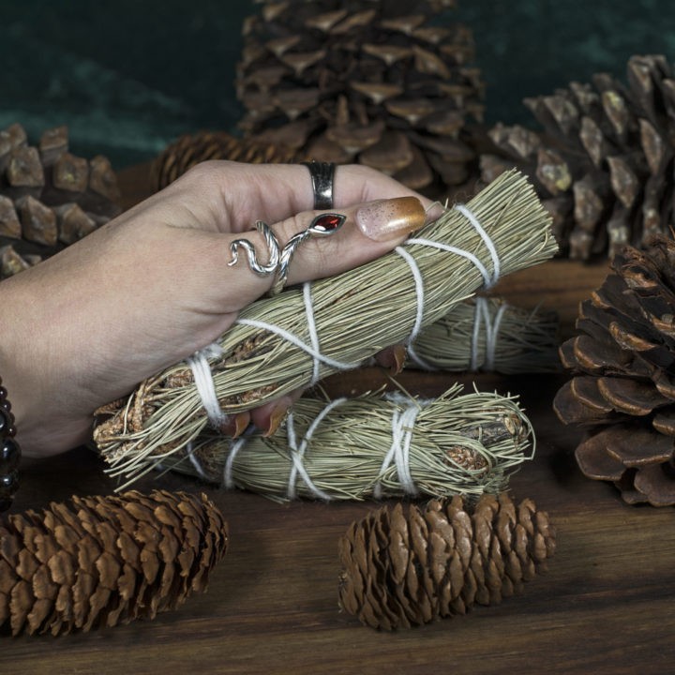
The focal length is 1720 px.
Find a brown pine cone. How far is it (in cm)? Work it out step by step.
Pixel: (441, 559)
Edges: (339, 583), (553, 531)
Apparent size = sqrt((553 - 339)**2 + (583 - 531)**2) = 220 px
Physical size ~ 7.0 cm
Distance = focal length * physical size / apparent size = 1720 * 7.0 / 220 = 54.7 cm
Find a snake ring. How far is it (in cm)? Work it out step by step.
Pixel: (287, 251)
Edges: (231, 266), (346, 217)
Apparent size = sqrt((346 - 231)**2 + (266 - 217)**2) = 125 px
Physical size ~ 4.3 cm
Distance = focal length * physical size / apparent size = 1720 * 4.3 / 125 = 59.2 cm
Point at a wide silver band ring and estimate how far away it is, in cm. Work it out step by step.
Pixel: (322, 183)
Edges: (319, 162), (324, 209)
Apparent size = sqrt((324 - 319)**2 + (209 - 162)**2) = 47 px
Physical size ~ 1.7 cm
Distance = focal length * physical size / apparent size = 1720 * 1.7 / 47 = 62.2 cm
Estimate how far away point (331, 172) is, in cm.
63.2
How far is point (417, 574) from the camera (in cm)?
54.0
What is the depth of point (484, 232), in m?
0.608
